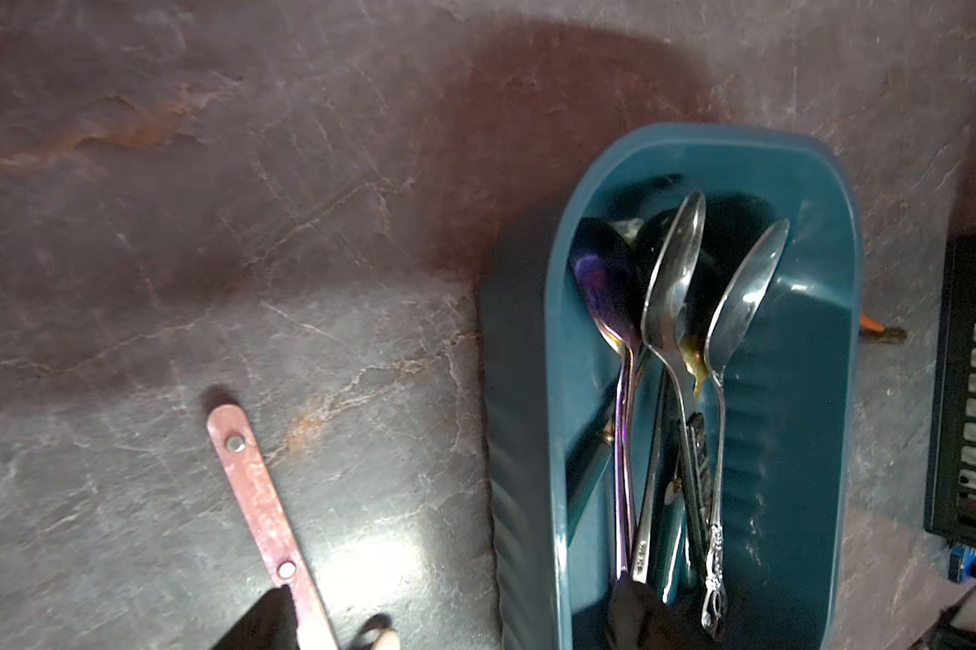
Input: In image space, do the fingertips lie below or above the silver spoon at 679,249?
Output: In the shot, the fingertips are below the silver spoon at 679,249.
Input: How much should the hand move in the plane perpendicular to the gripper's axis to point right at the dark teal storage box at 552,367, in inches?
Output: Move 1.0 inches right and 1.3 inches up to align with the dark teal storage box.
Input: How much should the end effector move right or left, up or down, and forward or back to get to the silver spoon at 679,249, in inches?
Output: 3.4 inches right, 1.9 inches up and 4.2 inches forward from the fingertips.
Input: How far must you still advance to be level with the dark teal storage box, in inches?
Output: Around 1.7 inches forward.
